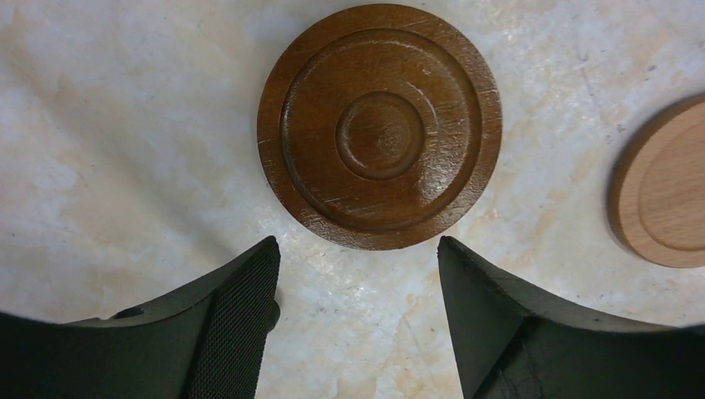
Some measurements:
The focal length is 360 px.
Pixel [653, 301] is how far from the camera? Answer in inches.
Approx. 8.0 inches.

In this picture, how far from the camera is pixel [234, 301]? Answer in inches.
Approx. 3.6 inches.

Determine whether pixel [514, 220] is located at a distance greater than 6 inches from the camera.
Yes.

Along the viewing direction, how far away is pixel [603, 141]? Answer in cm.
Approx. 17.4 centimetres.

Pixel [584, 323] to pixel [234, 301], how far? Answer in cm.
Approx. 7.8 centimetres.

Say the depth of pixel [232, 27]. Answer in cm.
Approx. 15.5 centimetres.

